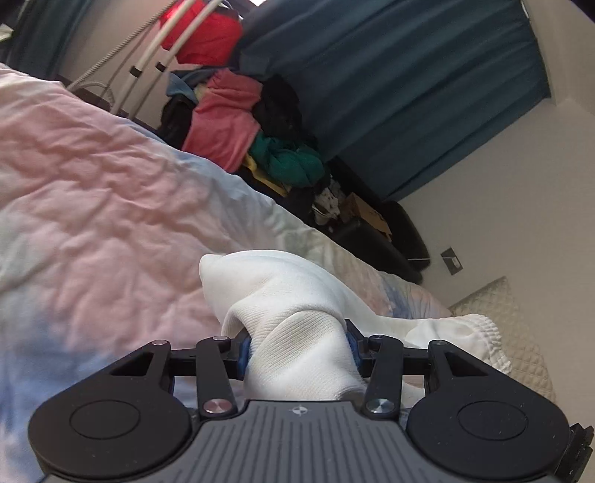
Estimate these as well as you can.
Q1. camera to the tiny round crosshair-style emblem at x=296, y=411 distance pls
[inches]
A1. Roughly 2.3 inches from the viewpoint.

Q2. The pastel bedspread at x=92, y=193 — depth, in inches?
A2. The depth is 10.9 inches.

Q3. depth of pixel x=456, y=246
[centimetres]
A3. 153.2 centimetres from the camera.

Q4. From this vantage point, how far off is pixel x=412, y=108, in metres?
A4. It's 1.407 metres away.

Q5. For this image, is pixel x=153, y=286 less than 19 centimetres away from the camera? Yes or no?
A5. no

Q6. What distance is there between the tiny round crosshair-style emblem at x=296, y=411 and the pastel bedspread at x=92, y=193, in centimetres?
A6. It comes to 36.3 centimetres.

